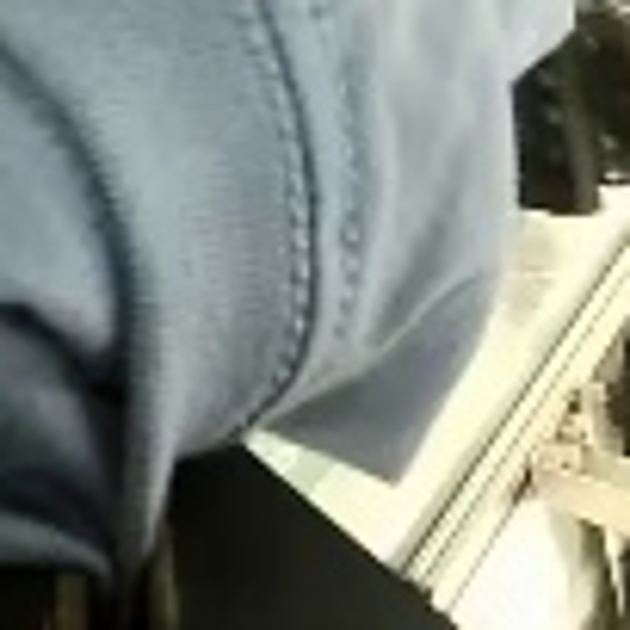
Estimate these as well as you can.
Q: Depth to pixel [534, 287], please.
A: Estimated at 589 millimetres.
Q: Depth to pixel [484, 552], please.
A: Estimated at 543 millimetres.
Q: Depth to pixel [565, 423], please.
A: Estimated at 585 millimetres.
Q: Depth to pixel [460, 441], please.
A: Estimated at 533 millimetres.
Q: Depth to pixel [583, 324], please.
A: Estimated at 613 millimetres.
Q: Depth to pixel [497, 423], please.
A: Estimated at 557 millimetres.
